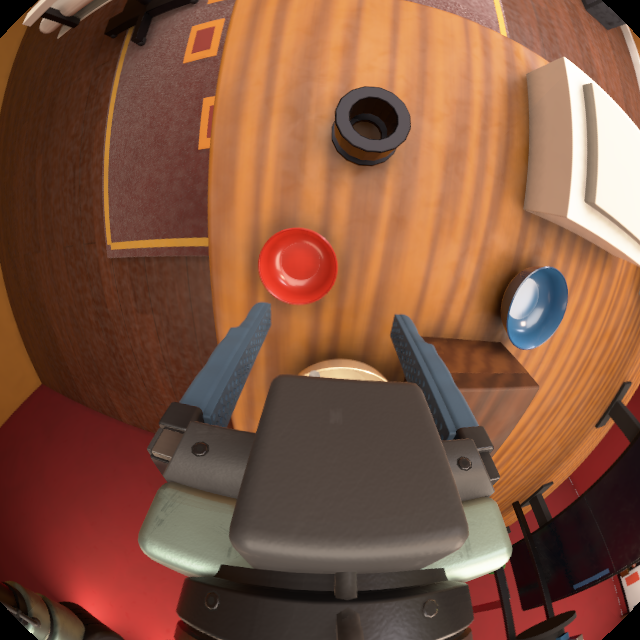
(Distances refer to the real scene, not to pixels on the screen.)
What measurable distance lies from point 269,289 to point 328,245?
0.279 feet

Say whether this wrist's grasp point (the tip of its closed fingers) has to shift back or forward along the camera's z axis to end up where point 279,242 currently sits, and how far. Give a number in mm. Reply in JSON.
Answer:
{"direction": "forward", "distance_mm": 123}

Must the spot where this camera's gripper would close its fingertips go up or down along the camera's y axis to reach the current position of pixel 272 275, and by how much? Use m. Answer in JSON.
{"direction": "up", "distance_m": 0.054}

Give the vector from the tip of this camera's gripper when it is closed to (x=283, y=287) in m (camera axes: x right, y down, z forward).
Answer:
(-0.053, -0.040, 0.144)

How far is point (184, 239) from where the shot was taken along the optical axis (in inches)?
41.23

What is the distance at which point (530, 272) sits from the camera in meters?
0.25

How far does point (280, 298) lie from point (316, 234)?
0.09m

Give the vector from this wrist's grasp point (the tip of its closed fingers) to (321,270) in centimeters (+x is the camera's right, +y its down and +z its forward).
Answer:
(-0.6, -6.0, 14.1)

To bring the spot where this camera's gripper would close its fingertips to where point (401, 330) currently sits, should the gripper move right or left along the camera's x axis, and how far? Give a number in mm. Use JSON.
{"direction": "right", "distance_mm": 40}

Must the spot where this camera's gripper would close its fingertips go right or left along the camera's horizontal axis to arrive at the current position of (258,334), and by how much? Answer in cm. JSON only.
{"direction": "left", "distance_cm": 4.1}

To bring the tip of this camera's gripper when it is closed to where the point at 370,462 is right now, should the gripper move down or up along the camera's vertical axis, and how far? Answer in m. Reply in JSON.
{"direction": "down", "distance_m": 0.021}

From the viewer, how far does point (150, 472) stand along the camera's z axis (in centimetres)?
145.3

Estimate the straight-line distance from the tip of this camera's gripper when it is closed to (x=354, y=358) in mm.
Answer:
218

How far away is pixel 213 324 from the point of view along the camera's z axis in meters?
1.27

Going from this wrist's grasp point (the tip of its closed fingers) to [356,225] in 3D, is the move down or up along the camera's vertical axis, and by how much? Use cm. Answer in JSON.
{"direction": "up", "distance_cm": 11.3}

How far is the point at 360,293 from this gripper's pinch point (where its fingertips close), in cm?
17.1

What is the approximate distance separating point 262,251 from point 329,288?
0.09m

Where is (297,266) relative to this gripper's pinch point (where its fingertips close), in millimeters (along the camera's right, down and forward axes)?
(-36, -66, 142)

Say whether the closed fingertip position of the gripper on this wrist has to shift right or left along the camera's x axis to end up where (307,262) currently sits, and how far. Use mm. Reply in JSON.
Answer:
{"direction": "left", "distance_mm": 23}

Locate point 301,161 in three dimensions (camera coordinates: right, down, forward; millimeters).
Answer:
(-22, -185, 260)
